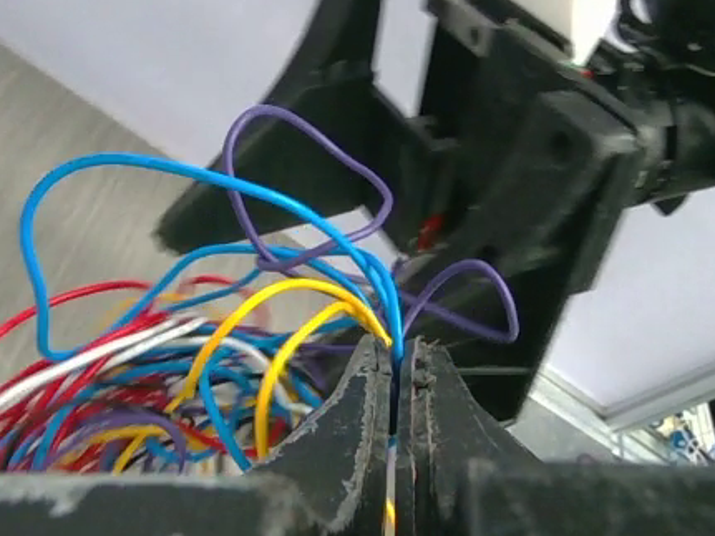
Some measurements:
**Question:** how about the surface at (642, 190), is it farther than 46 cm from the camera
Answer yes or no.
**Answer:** no

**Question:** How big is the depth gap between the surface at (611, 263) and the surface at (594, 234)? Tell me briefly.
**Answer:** Around 57.1 cm deeper.

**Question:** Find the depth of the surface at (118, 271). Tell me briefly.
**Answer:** Approximately 55.7 cm.

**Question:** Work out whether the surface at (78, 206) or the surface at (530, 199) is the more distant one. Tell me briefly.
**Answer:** The surface at (78, 206) is more distant.

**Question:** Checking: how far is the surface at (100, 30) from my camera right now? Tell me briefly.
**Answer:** The surface at (100, 30) sits about 61.7 cm away.

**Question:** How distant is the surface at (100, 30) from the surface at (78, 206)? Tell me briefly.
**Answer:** Around 16.3 cm, point to point.

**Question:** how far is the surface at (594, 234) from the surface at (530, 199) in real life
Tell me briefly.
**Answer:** Estimated: 1.9 cm.

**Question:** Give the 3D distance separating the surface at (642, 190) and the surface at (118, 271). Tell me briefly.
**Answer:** Approximately 42.3 cm.

